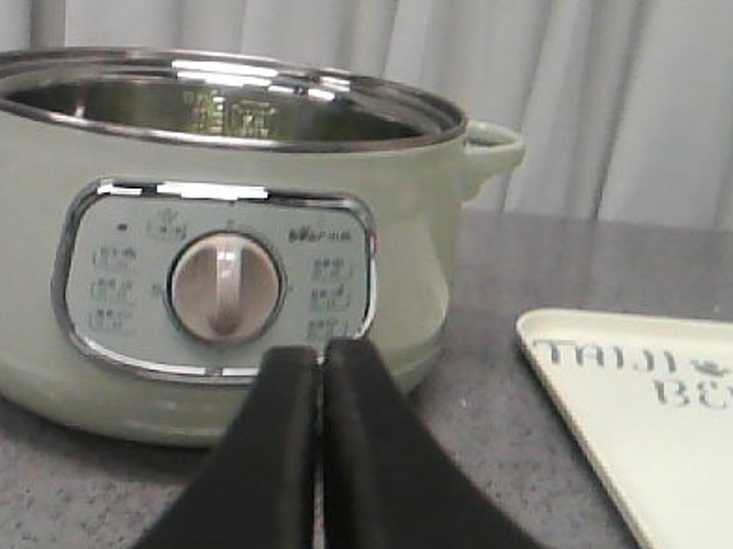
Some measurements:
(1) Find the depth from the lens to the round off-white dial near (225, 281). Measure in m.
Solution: 0.322m
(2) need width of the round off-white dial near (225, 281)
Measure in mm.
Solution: 40mm
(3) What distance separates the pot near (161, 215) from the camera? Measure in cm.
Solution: 32.9cm
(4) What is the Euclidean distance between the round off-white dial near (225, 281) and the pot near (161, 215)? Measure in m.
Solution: 0.033m
